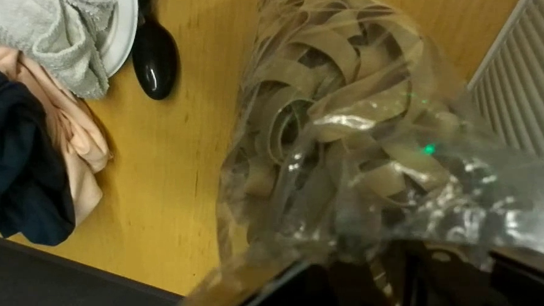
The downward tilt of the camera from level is 54°.
